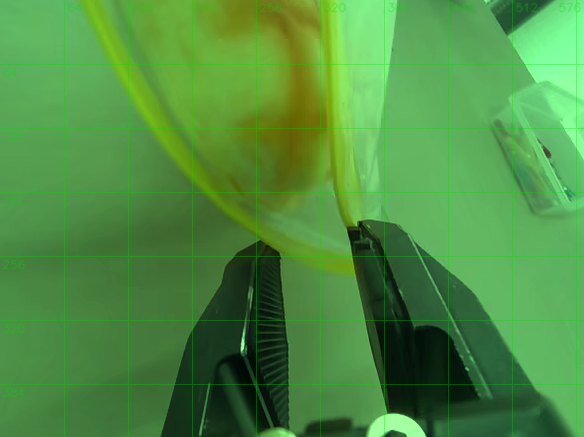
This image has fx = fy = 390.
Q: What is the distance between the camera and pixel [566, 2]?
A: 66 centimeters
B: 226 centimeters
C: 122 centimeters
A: A
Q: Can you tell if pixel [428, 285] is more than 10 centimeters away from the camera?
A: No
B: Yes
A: A
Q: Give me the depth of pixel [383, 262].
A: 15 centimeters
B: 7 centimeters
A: B
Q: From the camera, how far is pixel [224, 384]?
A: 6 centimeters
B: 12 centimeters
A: A
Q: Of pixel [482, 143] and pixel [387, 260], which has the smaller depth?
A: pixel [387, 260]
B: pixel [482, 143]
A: A
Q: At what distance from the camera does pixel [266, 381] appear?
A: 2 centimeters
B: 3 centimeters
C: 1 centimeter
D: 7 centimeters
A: D
